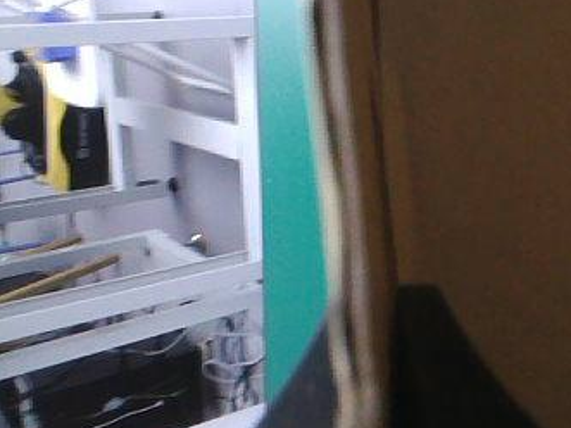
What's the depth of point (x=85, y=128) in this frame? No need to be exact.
Point (x=85, y=128) has a depth from the camera of 9 feet.

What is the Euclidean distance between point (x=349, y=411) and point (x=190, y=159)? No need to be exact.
Point (x=190, y=159) lies at a distance from point (x=349, y=411) of about 8 feet.

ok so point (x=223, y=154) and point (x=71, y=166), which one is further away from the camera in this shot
Measured from the camera, the farther of point (x=223, y=154) and point (x=71, y=166) is point (x=71, y=166).

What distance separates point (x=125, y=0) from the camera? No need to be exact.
The scene depth at point (x=125, y=0) is 9 feet.

